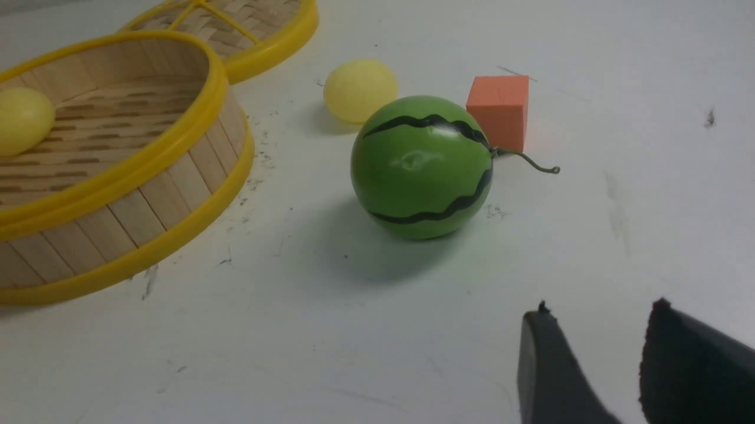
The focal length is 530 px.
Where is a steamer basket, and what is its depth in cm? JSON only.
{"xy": [130, 178], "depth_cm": 29.5}
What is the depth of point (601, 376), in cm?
22.8
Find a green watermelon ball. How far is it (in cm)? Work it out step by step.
Pixel: (423, 152)
Edge pixels: (374, 113), (468, 219)
Size in the image = √((468 − 374)² + (219 − 113)²) = 142 px
Physical size ≈ 7.3 cm
Depth = focal length × physical size ÷ size in the image = 530 × 7.3 ÷ 142 = 27.2 cm
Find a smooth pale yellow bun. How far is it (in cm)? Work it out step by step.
Pixel: (360, 89)
Edge pixels: (329, 110), (387, 67)
Size in the image = √((387 − 329)² + (110 − 67)²) = 72 px
Physical size ≈ 5.3 cm
Depth = focal length × physical size ÷ size in the image = 530 × 5.3 ÷ 72 = 39.0 cm
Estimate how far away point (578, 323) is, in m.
0.25
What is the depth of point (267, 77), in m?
0.48
